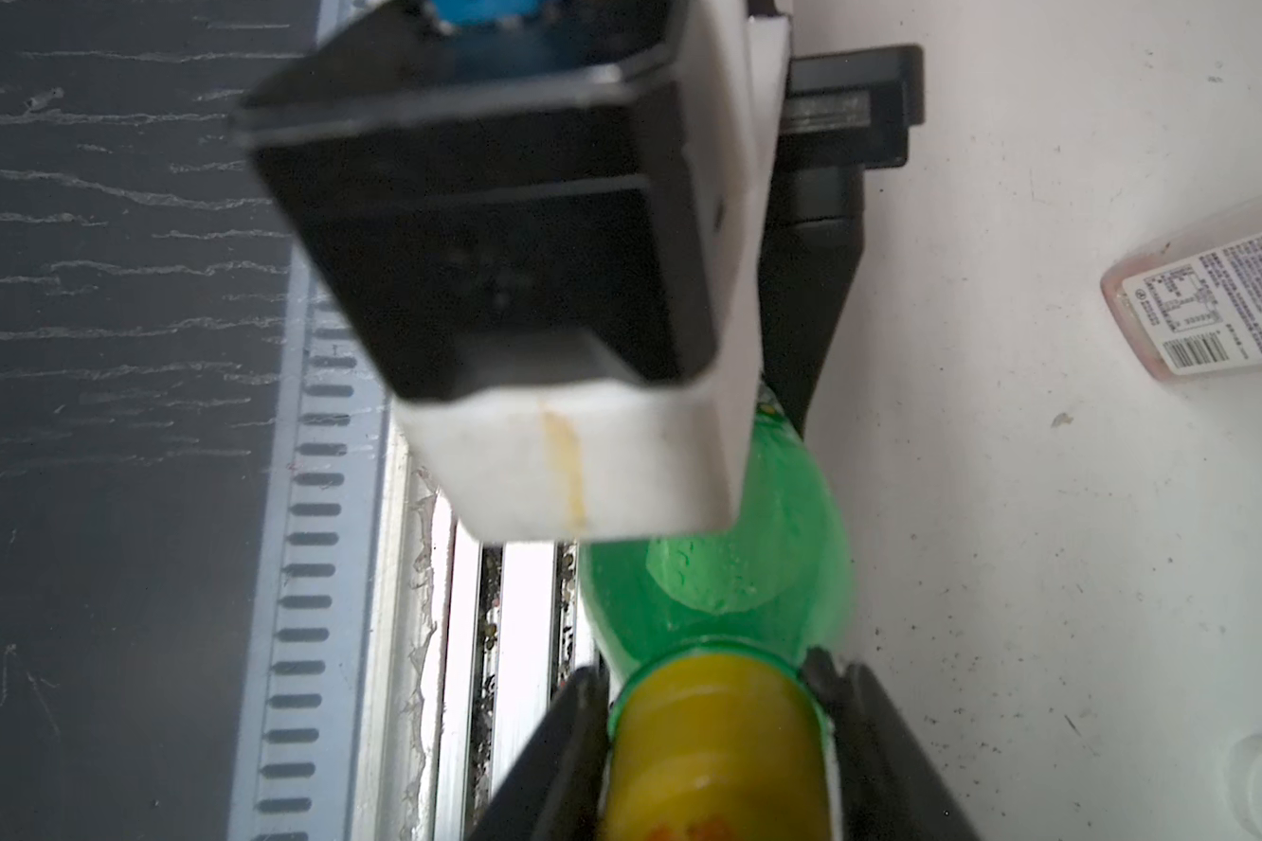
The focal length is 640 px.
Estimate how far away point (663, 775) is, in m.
0.075
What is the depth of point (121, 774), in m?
0.227
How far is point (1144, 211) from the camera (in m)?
0.352
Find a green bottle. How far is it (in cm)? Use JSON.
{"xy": [693, 760], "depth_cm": 7.5}
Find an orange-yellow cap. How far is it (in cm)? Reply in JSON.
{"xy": [718, 838], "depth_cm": 7.3}
